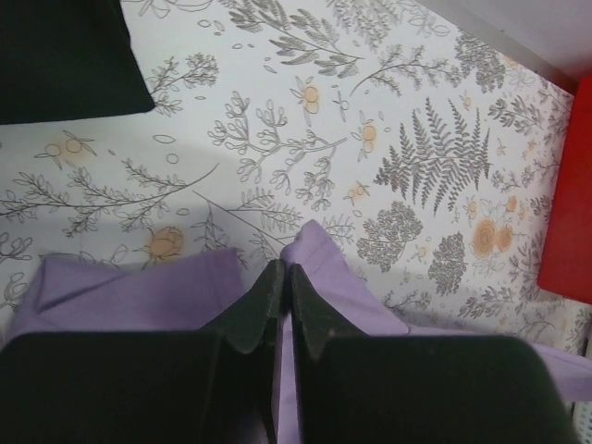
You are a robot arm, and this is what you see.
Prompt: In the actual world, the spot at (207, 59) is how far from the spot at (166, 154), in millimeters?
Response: 59mm

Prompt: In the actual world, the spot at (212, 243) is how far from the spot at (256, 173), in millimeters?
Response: 52mm

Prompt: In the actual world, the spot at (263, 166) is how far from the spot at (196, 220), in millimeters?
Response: 54mm

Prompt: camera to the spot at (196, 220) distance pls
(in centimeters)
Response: 21.4cm

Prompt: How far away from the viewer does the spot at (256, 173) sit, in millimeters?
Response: 229mm

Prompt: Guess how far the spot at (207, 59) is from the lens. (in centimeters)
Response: 20.4cm

